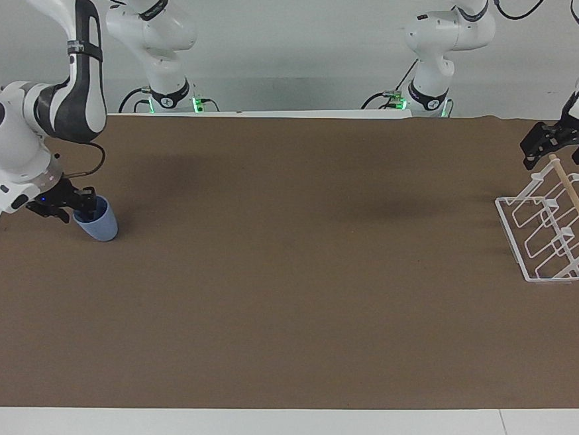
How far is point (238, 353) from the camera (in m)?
0.841
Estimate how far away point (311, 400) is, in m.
0.789
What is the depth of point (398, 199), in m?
1.076
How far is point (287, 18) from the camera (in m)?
1.649
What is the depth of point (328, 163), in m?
1.139
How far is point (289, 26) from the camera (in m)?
1.677
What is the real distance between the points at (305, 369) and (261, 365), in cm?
8.9
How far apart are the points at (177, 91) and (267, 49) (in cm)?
63.5
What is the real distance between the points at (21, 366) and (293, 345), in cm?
54.9
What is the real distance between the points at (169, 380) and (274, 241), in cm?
37.5
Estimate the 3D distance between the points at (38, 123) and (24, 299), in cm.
43.0
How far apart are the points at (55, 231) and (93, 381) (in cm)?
39.0
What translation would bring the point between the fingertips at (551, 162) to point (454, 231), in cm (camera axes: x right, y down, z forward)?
-6.9, 14.9, 27.5
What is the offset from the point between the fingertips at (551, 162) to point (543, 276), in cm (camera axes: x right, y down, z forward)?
11.2, 24.7, 20.7
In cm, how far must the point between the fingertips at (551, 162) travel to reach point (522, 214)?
34.3
